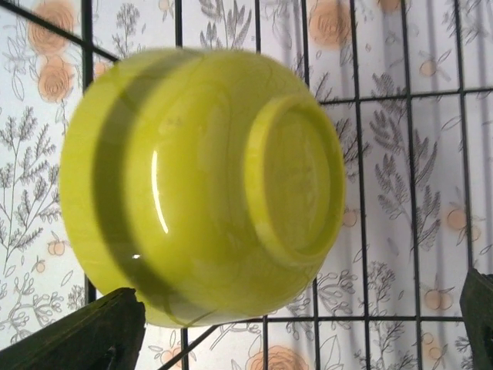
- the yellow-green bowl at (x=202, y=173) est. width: 4.0 in
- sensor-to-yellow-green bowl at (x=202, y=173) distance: 3.8 in
